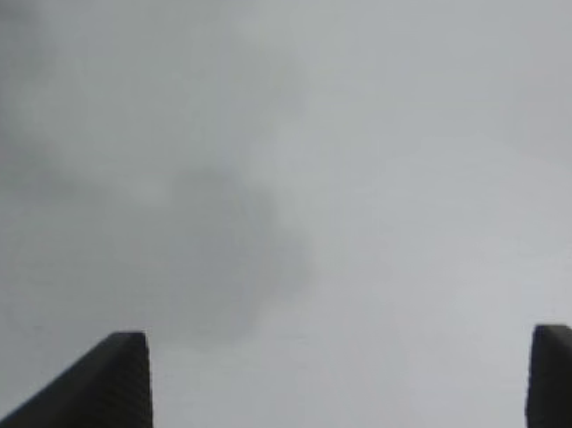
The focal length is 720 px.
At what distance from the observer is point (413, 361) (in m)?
0.28

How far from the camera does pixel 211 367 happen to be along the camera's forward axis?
10.84 inches

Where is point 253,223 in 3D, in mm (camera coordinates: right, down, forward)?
(-12, 3, 277)

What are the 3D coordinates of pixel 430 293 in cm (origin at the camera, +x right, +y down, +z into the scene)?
(5.6, 3.1, 27.8)

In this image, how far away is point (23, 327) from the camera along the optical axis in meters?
0.26

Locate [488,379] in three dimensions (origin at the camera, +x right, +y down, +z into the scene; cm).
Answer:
(7.9, 6.5, 27.8)

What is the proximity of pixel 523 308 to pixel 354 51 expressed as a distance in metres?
0.12

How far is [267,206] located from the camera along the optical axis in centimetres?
27.7

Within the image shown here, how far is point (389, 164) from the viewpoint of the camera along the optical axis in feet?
0.91

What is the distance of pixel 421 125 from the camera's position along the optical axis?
0.916 feet

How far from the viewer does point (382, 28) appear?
279 millimetres

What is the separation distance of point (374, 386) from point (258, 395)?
0.04 meters

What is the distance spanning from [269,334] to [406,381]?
5.6 centimetres

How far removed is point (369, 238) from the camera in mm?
278

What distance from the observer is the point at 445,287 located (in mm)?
278

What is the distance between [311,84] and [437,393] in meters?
0.13

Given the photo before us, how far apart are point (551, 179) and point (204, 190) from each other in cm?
13.7

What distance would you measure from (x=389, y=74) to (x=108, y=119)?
0.11 m
